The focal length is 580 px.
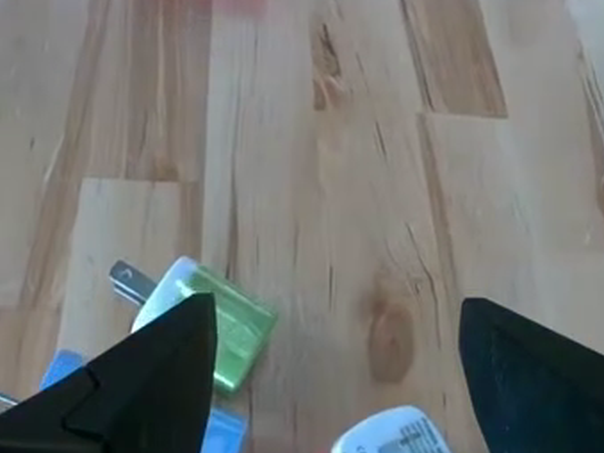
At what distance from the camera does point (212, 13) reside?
0.258m

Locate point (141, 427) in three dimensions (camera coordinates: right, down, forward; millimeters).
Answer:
(-19, 24, 68)

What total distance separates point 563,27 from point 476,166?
0.359 feet

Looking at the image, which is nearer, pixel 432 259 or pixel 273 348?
pixel 273 348

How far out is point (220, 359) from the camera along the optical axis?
159 mm

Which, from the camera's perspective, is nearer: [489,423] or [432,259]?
[489,423]

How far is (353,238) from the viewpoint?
21.6 centimetres

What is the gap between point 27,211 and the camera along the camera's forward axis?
0.199 meters

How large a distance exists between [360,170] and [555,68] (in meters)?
0.121

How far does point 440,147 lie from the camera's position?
0.801ft

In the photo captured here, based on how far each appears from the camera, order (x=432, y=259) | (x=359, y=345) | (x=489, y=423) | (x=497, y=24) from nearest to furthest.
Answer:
(x=489, y=423), (x=359, y=345), (x=432, y=259), (x=497, y=24)

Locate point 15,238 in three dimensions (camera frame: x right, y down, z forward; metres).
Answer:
(-0.098, 0.004, 0.193)

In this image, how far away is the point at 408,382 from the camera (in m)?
0.194

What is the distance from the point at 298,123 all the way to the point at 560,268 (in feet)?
0.386

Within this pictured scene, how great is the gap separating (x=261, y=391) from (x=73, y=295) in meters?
0.069

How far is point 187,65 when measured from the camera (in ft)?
0.793

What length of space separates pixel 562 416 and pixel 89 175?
0.180 m

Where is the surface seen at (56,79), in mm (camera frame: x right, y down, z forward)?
(-98, -59, 226)

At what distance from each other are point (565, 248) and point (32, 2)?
9.59 inches

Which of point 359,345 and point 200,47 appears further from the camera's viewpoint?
point 200,47

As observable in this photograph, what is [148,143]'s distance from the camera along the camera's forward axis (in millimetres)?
220

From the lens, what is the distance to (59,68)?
0.752ft

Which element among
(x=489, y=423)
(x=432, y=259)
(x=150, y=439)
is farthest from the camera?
(x=432, y=259)
